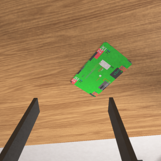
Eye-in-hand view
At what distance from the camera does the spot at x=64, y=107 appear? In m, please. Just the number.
0.260

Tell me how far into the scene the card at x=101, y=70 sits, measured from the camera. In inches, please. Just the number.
8.1

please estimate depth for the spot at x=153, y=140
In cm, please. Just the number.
176.2

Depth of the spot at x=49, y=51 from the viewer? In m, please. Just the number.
0.195

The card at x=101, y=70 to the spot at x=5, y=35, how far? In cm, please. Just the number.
14.2

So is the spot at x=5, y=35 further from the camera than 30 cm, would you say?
no

